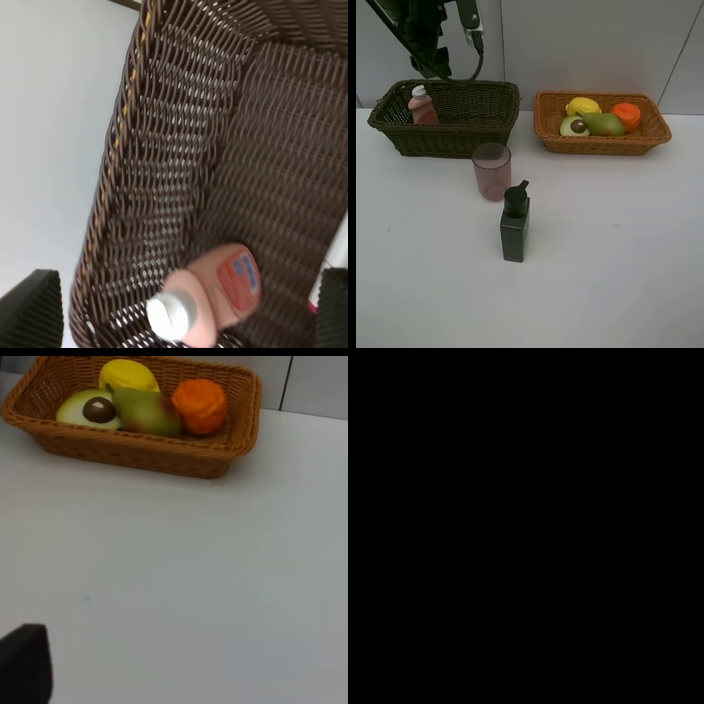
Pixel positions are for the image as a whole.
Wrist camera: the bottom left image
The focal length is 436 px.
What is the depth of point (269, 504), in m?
0.532
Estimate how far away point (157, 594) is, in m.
0.433
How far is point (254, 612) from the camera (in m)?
0.428
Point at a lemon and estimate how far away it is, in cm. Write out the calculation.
Position in the image: (129, 373)
Opposite edges: (99, 373), (154, 376)
Size in the image = √((154 − 99)² + (376 − 373)²) = 55 px
Physical size ≈ 6.9 cm
Distance from the camera = focal length × physical size / size in the image = 436 × 6.9 / 55 = 54.7 cm
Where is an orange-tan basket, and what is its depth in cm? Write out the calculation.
Position in the image: (126, 451)
Opposite edges: (9, 391), (258, 427)
Size in the image = √((258 − 9)² + (427 − 391)²) = 252 px
Physical size ≈ 29.8 cm
Distance from the camera = focal length × physical size / size in the image = 436 × 29.8 / 252 = 51.6 cm
